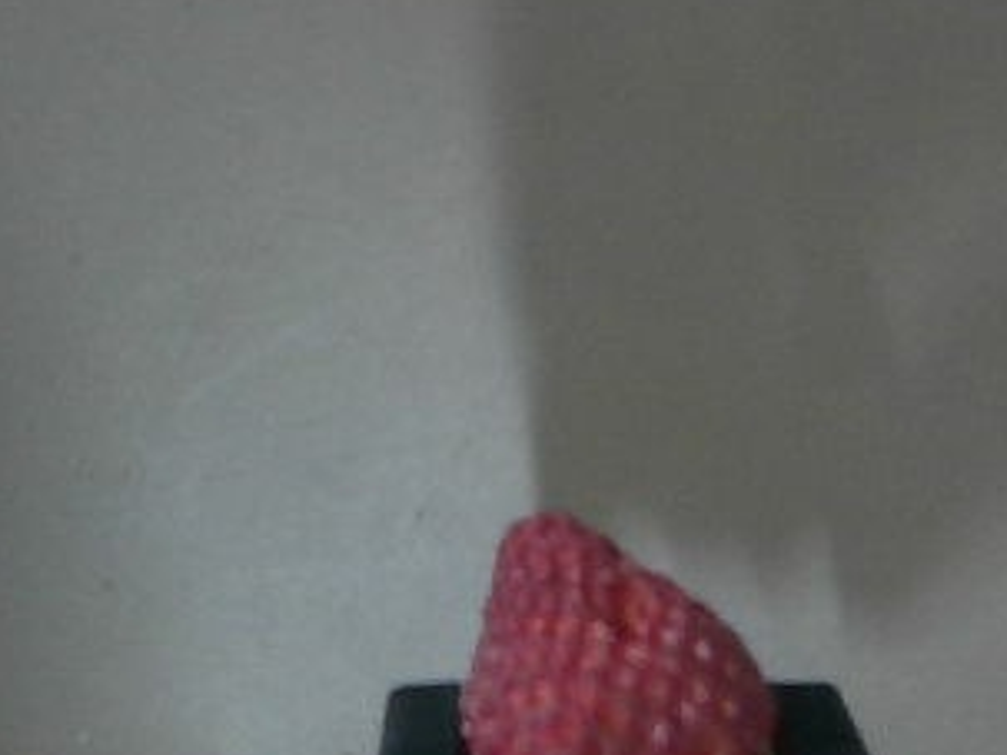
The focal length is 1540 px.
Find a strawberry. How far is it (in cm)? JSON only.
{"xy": [613, 700], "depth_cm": 13.2}
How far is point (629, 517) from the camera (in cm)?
17.6
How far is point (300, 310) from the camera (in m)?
0.18
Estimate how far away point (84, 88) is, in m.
0.18
